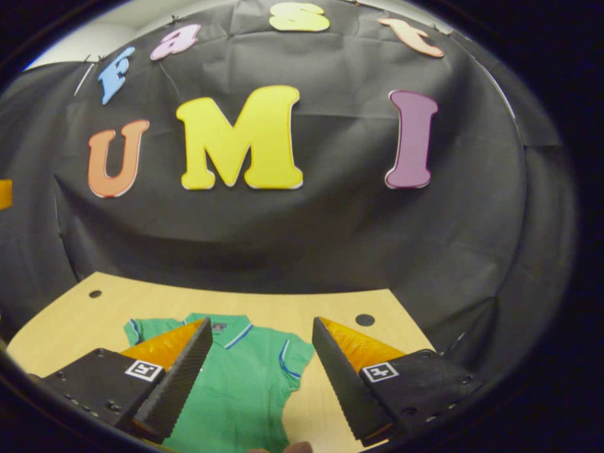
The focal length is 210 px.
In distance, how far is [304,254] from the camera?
0.591 meters

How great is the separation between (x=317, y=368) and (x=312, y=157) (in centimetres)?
53.8

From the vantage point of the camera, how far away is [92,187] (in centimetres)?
44.7

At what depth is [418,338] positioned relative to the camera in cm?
40.5

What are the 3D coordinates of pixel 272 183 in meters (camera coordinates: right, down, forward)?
(-0.071, -0.123, 0.506)

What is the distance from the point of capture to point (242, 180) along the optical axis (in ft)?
1.663

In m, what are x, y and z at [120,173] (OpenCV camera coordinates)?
(-0.577, -0.205, 0.461)

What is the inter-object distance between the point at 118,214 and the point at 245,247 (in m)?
0.473

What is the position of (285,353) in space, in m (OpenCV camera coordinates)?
(-0.021, 0.306, 0.368)

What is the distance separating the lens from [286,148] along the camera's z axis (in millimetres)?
474

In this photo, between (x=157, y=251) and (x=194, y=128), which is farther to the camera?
(x=157, y=251)

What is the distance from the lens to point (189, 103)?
1.393ft

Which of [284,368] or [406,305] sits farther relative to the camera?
[406,305]

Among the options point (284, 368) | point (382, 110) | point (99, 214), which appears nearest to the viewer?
point (284, 368)

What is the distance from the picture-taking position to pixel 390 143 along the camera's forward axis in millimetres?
453

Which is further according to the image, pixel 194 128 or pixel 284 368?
pixel 194 128

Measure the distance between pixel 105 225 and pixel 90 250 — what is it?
22.5 cm

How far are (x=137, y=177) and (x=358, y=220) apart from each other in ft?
2.215

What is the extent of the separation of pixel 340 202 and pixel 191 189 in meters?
0.405

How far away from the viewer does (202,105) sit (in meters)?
0.428

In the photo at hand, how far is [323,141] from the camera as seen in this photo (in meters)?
0.467

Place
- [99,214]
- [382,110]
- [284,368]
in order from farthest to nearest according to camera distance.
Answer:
[99,214]
[382,110]
[284,368]

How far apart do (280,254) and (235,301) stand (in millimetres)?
201
